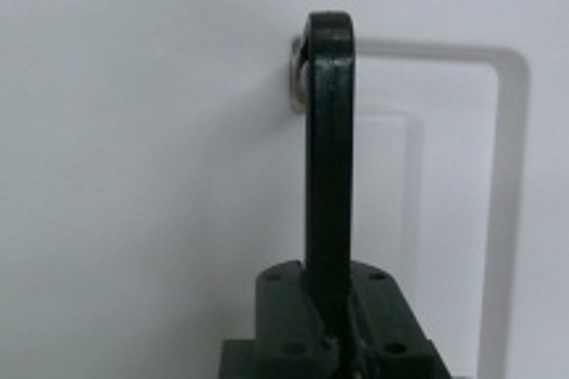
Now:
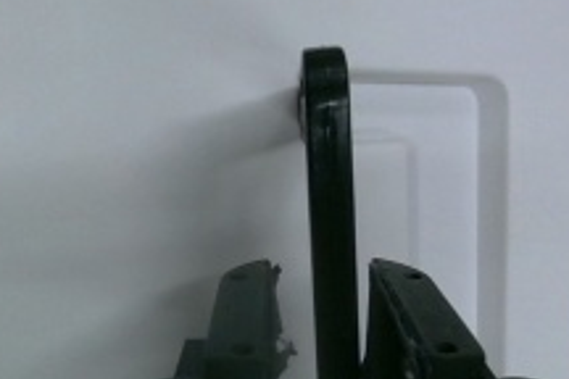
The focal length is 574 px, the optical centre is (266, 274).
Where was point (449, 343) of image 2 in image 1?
on the gripper
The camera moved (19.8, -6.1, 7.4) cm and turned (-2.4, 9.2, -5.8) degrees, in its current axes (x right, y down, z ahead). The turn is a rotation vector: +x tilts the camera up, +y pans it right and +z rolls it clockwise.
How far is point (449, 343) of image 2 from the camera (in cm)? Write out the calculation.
Same point in image 1: it moves with the camera, so can't triangulate
Depth by eye ≈ 7.9 cm
